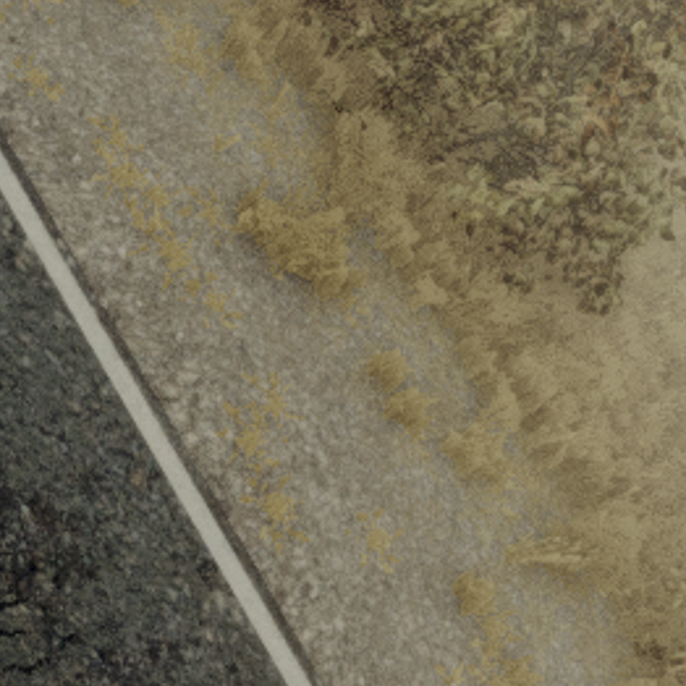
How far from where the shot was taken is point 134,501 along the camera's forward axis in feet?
15.8

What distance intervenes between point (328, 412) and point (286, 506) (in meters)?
1.08

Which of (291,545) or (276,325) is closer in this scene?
(291,545)

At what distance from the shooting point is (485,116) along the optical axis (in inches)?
370

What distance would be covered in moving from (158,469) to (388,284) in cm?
332

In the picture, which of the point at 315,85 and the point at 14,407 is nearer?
the point at 14,407

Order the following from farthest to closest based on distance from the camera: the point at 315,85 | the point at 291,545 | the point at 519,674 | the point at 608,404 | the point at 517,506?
the point at 608,404, the point at 315,85, the point at 517,506, the point at 519,674, the point at 291,545

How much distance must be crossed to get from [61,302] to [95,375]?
1.72 ft

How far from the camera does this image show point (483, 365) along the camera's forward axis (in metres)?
7.88

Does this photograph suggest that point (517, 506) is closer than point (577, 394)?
Yes

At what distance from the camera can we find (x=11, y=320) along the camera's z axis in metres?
4.78

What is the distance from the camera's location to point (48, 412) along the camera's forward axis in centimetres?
468

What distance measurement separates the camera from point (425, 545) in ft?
21.6

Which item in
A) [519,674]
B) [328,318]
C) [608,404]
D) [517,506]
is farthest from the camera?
[608,404]

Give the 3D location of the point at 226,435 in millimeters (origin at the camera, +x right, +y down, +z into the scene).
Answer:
(-828, 655, 5725)

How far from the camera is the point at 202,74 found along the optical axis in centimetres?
725

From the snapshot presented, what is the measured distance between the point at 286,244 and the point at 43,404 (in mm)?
2604

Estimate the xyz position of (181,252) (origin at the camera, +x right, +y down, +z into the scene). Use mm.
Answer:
(-1196, -643, 6051)

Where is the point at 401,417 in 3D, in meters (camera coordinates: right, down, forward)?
(0.42, 0.63, 6.93)

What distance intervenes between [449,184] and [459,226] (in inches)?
19.9

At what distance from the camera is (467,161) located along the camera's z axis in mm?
9009

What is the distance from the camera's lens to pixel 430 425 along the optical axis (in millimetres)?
7235

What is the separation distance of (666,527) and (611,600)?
94cm
